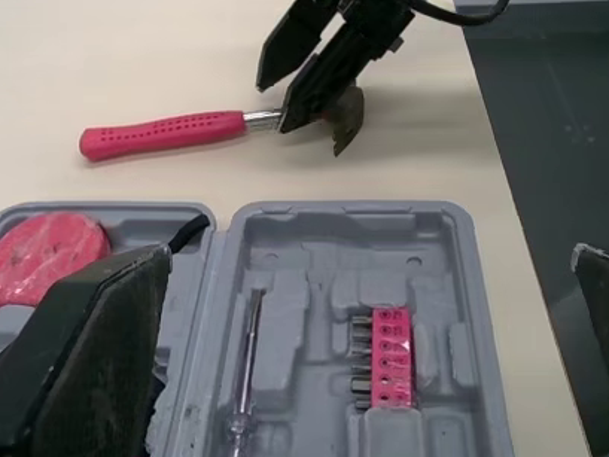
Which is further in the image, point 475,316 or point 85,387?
point 475,316

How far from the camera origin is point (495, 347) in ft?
0.788

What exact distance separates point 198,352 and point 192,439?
38 mm

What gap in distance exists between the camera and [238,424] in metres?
0.232

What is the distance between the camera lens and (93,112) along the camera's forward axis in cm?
39.9

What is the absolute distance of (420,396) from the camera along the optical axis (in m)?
0.235

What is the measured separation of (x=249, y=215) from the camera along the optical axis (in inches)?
11.63

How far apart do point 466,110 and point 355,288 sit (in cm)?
16.6

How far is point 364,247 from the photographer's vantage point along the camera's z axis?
29.3 cm

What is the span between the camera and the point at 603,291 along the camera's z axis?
9.2 cm

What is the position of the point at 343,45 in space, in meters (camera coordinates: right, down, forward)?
(0.022, -0.101, 0.319)

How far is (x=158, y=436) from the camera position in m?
0.227

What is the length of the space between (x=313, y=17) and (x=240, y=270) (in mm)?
163

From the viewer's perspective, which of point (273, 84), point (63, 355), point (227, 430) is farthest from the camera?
point (273, 84)

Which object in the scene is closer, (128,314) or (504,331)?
(128,314)

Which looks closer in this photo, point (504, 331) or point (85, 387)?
point (85, 387)

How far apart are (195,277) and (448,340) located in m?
0.118

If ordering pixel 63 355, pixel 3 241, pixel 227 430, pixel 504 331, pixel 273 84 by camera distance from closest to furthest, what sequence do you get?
pixel 63 355 < pixel 227 430 < pixel 504 331 < pixel 3 241 < pixel 273 84

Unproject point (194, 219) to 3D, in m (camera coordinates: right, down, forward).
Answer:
(-0.055, -0.005, 0.295)

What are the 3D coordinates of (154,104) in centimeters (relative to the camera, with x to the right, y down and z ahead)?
(-10.2, -8.4, 39.9)

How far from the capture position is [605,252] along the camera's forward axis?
0.306 ft

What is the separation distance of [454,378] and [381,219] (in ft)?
0.289

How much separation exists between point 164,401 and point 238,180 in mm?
142
